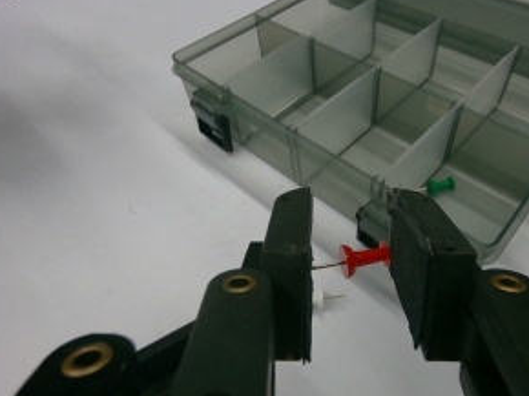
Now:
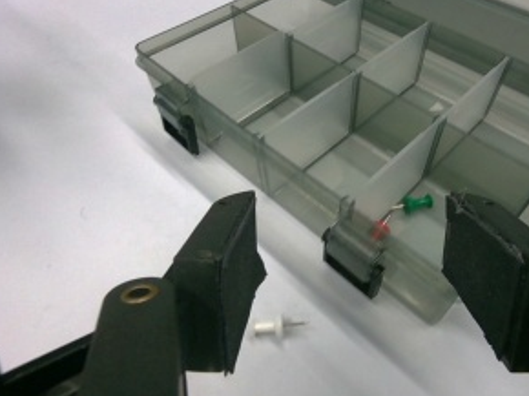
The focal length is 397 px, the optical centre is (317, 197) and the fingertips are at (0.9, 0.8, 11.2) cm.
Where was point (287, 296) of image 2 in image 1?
[325, 272]
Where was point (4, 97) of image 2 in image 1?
[50, 110]
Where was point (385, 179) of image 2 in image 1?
[407, 166]
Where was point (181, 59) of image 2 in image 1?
[213, 65]
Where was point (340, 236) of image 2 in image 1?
[373, 213]
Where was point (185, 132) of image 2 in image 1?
[220, 131]
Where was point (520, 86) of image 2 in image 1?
out of view
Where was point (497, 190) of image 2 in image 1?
[511, 170]
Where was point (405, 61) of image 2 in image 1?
[420, 56]
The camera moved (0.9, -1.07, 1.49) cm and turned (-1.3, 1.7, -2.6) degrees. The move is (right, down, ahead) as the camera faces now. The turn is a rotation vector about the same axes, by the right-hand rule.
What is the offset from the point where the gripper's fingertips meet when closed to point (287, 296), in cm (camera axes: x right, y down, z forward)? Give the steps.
Same point in image 1: (325, 272)
Lens distortion: small
Without the rotation = (325, 272) rotated by (1.3, -1.7, 2.6) degrees = (310, 263)
Shift in y = 263 - 296 = -33 px
Pixels from centre = 263 - 197 = 66 px
Depth = (focal length * move down - pixels from centre * move ahead) / shift = (397 * (-1.07) - 66 * 1.49) / (-33) = (-424.79 - 98.34) / (-33) = -523.13 / (-33) = 15.9 cm
Right of the camera = (x - centre x) * depth / focal length = (287 - 317) * 15.9 / 397 = -1.2 cm
Down from the camera = (y - centre y) * depth / focal length = (296 - 197) * 15.9 / 397 = 4.0 cm
From the fingertips = (right, down, depth) - fingertips = (-1.2, 4.0, 15.9) - (0.9, 0.8, 11.2) = (-2.1, 3.2, 4.7) cm
Between the fingers? no
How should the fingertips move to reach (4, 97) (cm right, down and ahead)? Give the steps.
Same point in image 1: (50, 110)
Lens distortion: small
Without the rotation = (50, 110) rotated by (1.3, -1.7, 2.6) degrees = (36, 86)
Shift in x = 36 - 4 = 32 px
Pixels from centre = 36 - 317 = -281 px
Depth = (focal length * move right - pixels from centre * move ahead) / shift = (397 * 0.9 - (-281) * 1.49) / 32 = (357.3 - (-418.69)) / 32 = 775.99 / 32 = 24.2 cm
Right of the camera: about -19.3 cm
Down from the camera: about -6.2 cm
From the fingertips = (right, down, depth) - fingertips = (-19.3, -6.2, 24.2) - (0.9, 0.8, 11.2) = (-20.2, -7.0, 13.0) cm
Between the fingers? no
